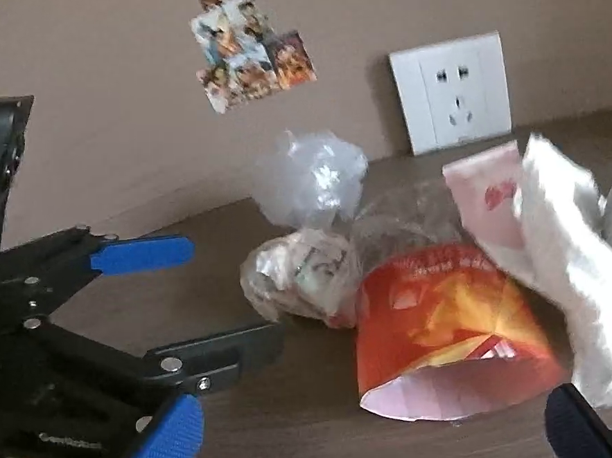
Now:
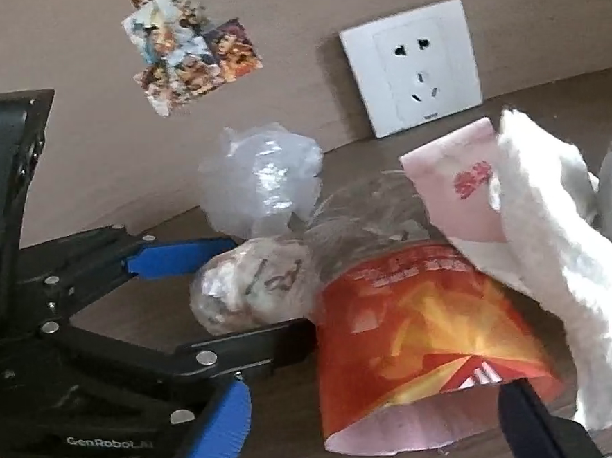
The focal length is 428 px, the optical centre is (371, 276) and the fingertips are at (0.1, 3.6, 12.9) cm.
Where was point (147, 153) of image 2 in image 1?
[202, 145]
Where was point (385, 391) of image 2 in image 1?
[420, 355]
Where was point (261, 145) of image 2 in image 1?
[318, 149]
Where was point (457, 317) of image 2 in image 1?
[482, 304]
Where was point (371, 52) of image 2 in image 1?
[415, 75]
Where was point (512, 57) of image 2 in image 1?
[541, 89]
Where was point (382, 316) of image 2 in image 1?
[421, 297]
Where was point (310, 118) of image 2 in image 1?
[356, 129]
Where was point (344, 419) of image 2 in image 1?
[381, 377]
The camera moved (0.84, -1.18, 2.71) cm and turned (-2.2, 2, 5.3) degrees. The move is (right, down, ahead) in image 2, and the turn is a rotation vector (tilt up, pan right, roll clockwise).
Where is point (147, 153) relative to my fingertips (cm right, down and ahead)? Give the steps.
In image 1: (202, 145)
Lens distortion: too large to triangulate
Estimated depth ≈ 28.2 cm
Right of the camera ≈ -16.9 cm
Down from the camera ≈ -9.3 cm
From the fingertips = (right, down, depth) - fingertips = (-16.9, -9.3, 28.2) - (0.1, 3.6, 12.9) = (-17.0, -12.9, 15.3) cm
Is that point where the fingertips would close? no
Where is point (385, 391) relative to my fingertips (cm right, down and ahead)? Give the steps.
In image 1: (420, 355)
Lens distortion: small
With the camera's turn undone = (420, 355) rotated by (2.2, -2, -5.3) degrees = (411, 334)
Shift in y = 334 - 391 = -57 px
Pixels from centre = 334 - 276 = 58 px
Depth = (focal length × move down - pixels from centre × move ahead) / shift = (428 × (-1.18) - 58 × 2.71) / (-57) = (-505.04 - 157.18) / (-57) = -662.22 / (-57) = 11.6 cm
Right of the camera = (x - centre x) × depth / focal length = (385 - 371) × 11.6 / 428 = 0.4 cm
Down from the camera = (y - centre y) × depth / focal length = (391 - 276) × 11.6 / 428 = 3.1 cm
From the fingertips = (right, down, depth) - fingertips = (0.4, 3.1, 11.6) - (0.1, 3.6, 12.9) = (0.3, -0.5, -1.3) cm
Is that point where the fingertips would close? yes
